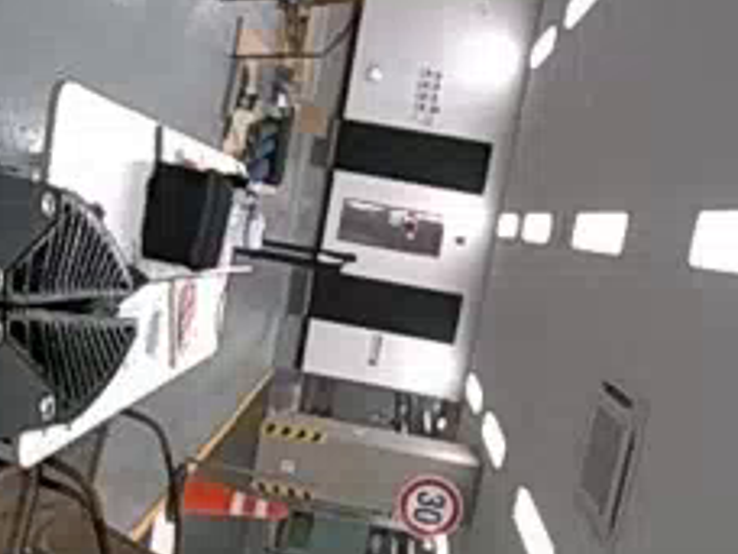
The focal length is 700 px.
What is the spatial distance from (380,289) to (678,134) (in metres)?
5.747

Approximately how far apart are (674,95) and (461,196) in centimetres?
521.4

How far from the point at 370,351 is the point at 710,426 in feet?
21.802

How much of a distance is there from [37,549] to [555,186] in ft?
18.588

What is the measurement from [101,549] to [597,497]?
3.233 metres

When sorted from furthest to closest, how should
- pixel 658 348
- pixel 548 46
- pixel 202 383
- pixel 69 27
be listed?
pixel 548 46, pixel 202 383, pixel 658 348, pixel 69 27

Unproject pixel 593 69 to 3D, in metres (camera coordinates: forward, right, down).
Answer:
(5.992, 1.886, -1.742)

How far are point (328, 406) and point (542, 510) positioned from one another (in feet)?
15.875

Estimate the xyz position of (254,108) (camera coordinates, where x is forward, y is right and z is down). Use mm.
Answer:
(4864, -796, -1159)

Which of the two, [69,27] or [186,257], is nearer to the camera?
[186,257]

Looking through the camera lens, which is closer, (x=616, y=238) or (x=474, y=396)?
(x=616, y=238)

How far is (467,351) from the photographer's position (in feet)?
31.130

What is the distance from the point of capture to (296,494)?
25.161ft

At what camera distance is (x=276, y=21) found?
513.9cm

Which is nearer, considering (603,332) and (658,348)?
(658,348)

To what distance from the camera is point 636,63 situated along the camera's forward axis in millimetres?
4940

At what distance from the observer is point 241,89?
452.4 centimetres

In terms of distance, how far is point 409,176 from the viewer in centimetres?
928.7

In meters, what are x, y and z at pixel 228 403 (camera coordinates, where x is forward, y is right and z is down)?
(6.326, -1.286, 1.154)

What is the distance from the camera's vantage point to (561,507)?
4736mm

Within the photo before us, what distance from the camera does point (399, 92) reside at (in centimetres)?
915.6

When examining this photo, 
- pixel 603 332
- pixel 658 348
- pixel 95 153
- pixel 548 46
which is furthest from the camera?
pixel 548 46

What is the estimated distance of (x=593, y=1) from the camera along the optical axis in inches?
252.82
